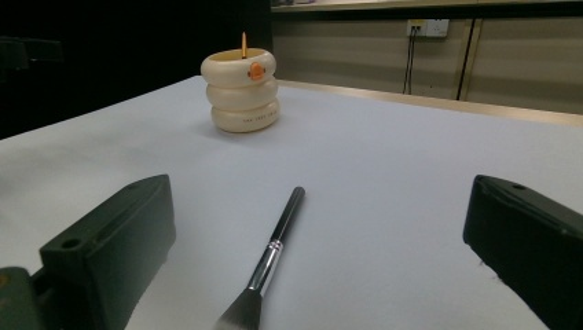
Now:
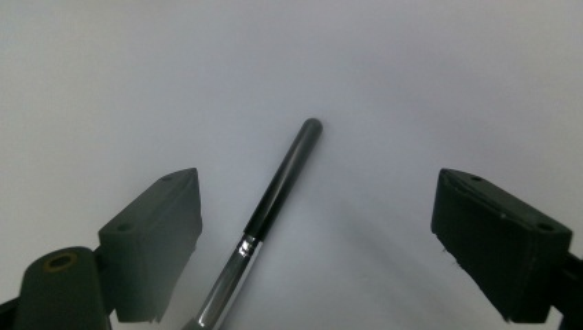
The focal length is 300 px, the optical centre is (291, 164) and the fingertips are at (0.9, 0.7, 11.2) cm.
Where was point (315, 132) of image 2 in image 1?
[303, 194]
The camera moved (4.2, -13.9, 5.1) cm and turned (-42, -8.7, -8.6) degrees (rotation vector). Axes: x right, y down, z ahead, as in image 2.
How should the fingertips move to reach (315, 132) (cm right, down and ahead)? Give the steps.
Match in image 1: (303, 194)
Lens distortion: small
Corrected for the turn = (303, 194) rotated by (42, 8.7, 8.6) degrees = (374, -51)
Parallax in y = -51 - 132 = -183 px
Pixels from centre = -51 - 164 = -215 px
Depth = (focal length * move down - pixels from centre * move ahead) / parallax = (300 * (-13.9) - (-215) * 5.1) / (-183) = (-4170 - (-1096.5)) / (-183) = -3073.5 / (-183) = 16.8 cm
Right of the camera = (x - centre x) * depth / focal length = (315 - 291) * 16.8 / 300 = 1.3 cm
Down from the camera = (y - centre y) * depth / focal length = (132 - 164) * 16.8 / 300 = -1.8 cm
Offset = (right, down, depth) - fingertips = (1.3, -1.8, 16.8) - (0.9, 0.7, 11.2) = (0.4, -2.5, 5.6) cm
Between the fingers? no
